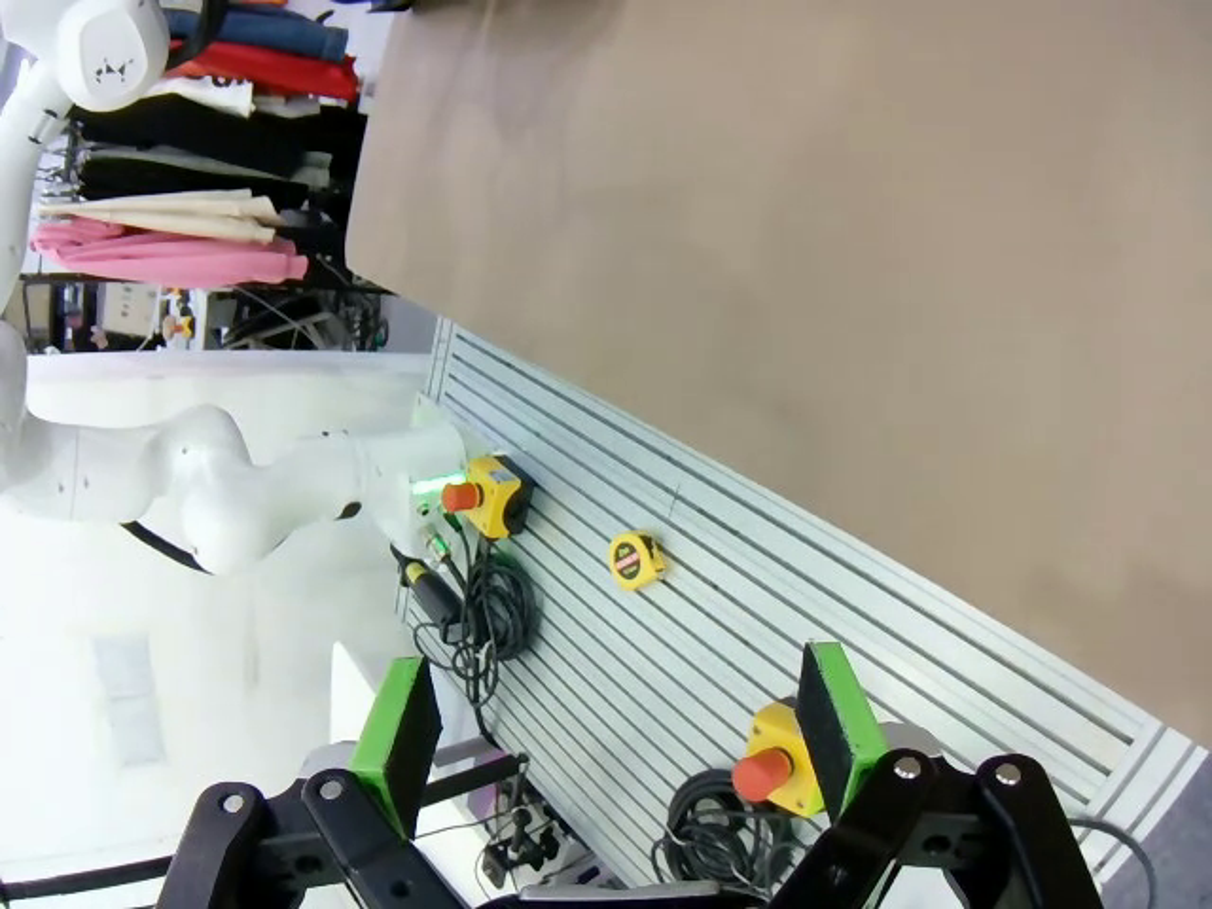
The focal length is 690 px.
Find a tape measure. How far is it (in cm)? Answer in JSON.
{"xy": [637, 563], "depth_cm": 70.0}
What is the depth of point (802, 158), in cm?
39.5
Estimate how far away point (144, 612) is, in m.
1.713
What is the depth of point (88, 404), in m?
1.430
